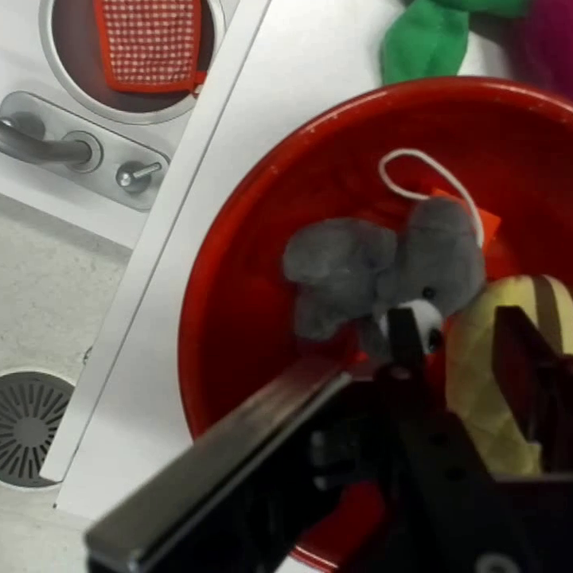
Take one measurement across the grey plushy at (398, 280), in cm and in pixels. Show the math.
Real size ≈ 6.2 cm
Endpoints: (296, 302), (484, 263)
Size in the image = √((484 − 296)² + (302 − 263)²) = 192 px
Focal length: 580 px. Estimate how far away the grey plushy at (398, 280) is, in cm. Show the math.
Depth = focal length × real size ÷ size in the image = 580 × 6.2 ÷ 192 = 18.7 cm
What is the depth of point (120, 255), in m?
1.02
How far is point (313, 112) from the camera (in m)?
0.20
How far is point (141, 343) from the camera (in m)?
0.21
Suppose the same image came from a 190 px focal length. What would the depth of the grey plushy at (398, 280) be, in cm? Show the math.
Depth = focal length × real size ÷ size in the image = 190 × 6.2 ÷ 192 = 6.1 cm
